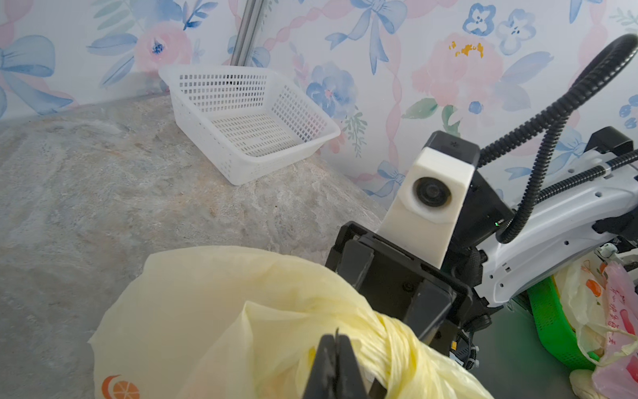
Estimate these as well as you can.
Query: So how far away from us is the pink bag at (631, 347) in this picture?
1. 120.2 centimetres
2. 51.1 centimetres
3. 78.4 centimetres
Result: 2. 51.1 centimetres
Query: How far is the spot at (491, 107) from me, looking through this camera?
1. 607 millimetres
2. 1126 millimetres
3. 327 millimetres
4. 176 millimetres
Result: 1. 607 millimetres
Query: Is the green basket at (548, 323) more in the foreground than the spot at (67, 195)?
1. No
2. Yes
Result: 1. No
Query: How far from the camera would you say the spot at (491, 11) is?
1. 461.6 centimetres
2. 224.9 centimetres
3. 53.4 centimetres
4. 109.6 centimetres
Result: 3. 53.4 centimetres
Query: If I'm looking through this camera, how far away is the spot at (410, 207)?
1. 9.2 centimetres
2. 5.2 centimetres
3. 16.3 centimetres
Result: 3. 16.3 centimetres
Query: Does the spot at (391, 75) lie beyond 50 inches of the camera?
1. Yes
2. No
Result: 2. No
